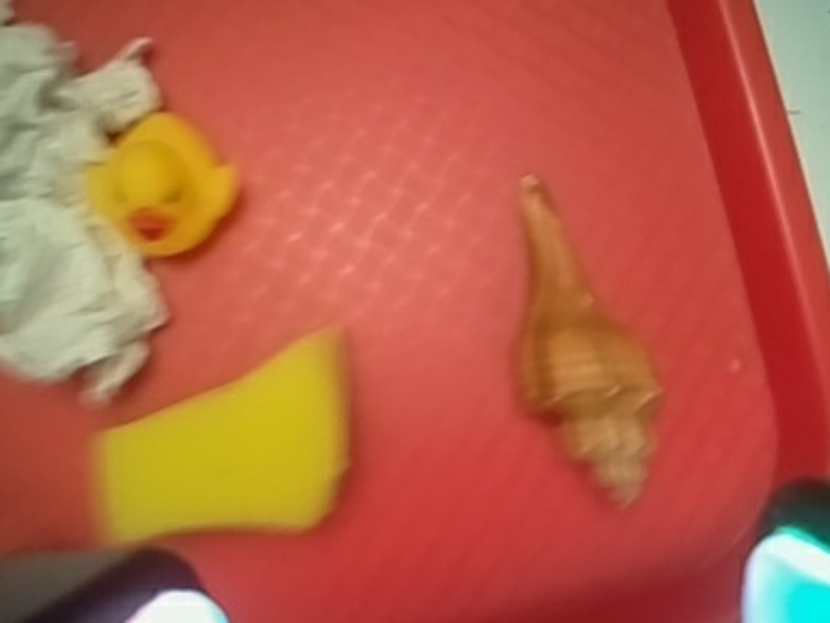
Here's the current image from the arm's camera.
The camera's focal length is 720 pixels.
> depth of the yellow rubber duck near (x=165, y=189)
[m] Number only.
0.191
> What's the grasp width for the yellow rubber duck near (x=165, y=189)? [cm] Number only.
3.5
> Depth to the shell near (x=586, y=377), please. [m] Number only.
0.191
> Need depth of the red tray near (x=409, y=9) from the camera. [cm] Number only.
21.2
